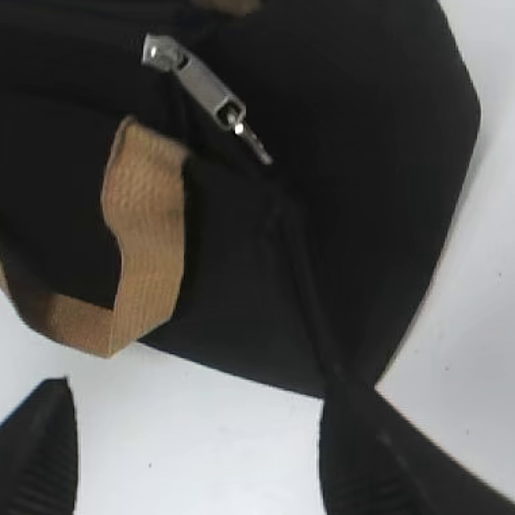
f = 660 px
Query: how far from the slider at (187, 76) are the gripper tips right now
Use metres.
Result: Approx. 0.110m
